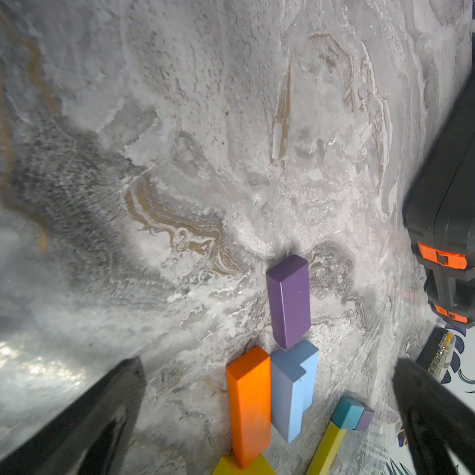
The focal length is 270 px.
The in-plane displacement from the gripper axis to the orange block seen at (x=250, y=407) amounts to 1.2 centimeters left and 10.1 centimeters down.
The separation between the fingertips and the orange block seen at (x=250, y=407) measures 11.3 centimeters.
